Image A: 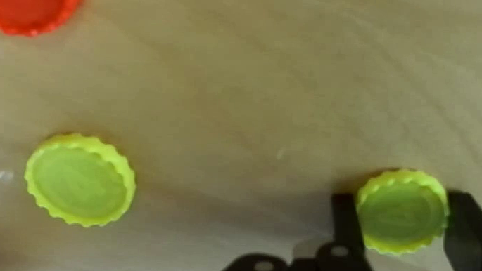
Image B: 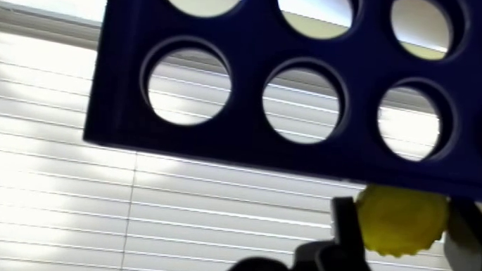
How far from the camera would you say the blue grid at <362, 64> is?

Around 15.6 centimeters

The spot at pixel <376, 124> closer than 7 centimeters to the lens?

No

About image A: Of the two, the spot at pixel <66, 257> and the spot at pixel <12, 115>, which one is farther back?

The spot at pixel <66, 257>

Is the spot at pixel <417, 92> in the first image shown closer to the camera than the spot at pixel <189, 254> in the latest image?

Yes

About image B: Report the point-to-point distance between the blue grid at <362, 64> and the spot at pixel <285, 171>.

Around 4.0 centimeters

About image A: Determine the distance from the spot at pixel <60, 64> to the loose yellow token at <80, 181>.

Around 3.7 centimeters

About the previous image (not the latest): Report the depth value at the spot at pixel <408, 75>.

Around 14.2 centimeters

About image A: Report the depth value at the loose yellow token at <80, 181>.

Around 16.7 centimeters

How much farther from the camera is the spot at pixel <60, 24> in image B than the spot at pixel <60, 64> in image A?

55.6 centimeters

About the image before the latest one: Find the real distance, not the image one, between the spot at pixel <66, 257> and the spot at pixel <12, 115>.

Around 5.7 centimeters

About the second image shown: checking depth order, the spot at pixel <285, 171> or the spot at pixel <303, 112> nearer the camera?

The spot at pixel <285, 171>

